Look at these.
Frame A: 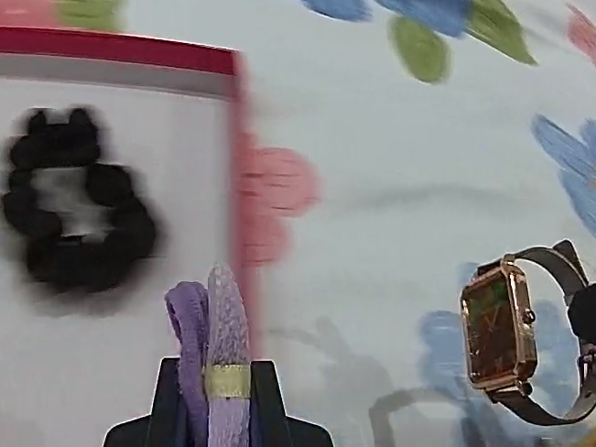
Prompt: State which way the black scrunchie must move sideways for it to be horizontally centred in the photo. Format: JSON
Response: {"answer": "right"}

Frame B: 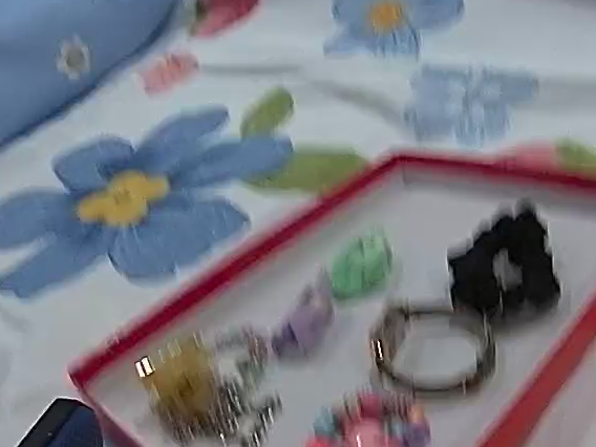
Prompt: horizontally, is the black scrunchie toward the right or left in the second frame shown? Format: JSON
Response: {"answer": "right"}

